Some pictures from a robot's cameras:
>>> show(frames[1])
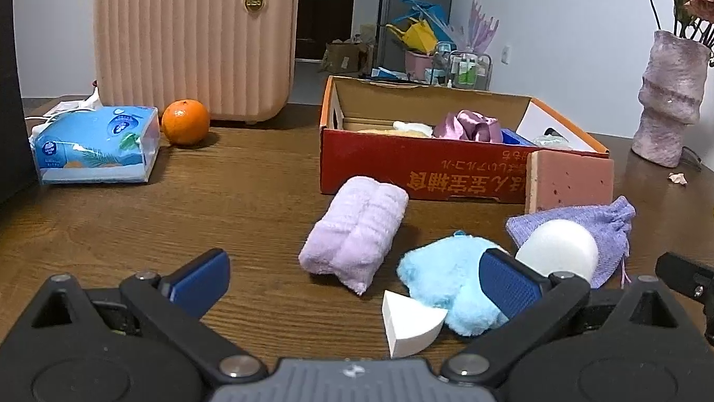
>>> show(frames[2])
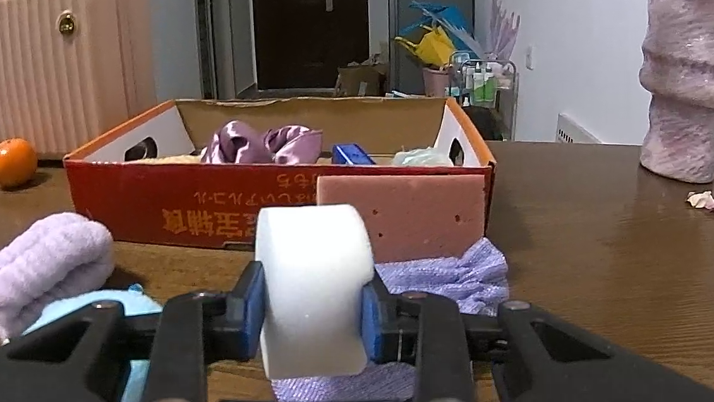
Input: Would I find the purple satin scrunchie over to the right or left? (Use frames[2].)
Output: left
